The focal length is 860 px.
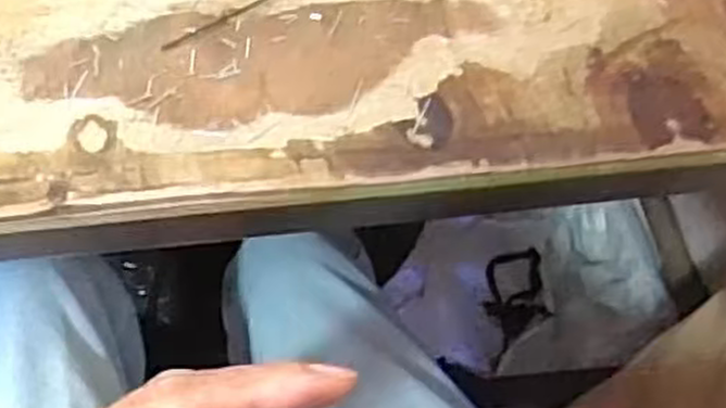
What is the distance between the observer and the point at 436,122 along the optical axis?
1.484 ft

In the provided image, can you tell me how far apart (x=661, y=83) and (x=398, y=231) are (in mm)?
853

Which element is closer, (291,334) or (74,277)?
(74,277)

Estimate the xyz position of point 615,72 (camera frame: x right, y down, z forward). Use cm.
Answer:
(12.8, -6.9, 48.1)

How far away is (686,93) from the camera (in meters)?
0.48

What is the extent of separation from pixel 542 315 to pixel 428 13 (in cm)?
85.5

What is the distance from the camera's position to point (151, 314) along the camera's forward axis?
4.198 ft

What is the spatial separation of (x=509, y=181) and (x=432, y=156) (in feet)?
0.14

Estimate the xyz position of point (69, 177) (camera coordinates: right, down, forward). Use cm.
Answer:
(-14.6, -1.3, 41.2)

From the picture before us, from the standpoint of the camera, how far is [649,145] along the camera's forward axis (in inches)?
18.27

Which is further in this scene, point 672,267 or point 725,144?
point 672,267

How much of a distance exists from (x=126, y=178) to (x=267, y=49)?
0.354 ft

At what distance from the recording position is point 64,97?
433 millimetres

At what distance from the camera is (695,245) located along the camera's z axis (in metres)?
1.15

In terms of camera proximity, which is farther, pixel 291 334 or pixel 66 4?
pixel 291 334

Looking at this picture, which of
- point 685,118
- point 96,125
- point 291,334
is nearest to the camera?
point 96,125

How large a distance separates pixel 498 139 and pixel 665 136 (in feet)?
0.27

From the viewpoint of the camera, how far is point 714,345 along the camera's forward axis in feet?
2.50

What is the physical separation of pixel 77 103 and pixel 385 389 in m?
0.29

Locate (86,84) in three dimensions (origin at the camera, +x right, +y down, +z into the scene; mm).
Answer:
(-146, -64, 439)

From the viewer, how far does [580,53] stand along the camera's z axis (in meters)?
0.48

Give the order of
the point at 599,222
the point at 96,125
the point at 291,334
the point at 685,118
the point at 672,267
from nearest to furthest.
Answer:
the point at 96,125 → the point at 685,118 → the point at 291,334 → the point at 672,267 → the point at 599,222

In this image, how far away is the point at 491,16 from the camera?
490 mm
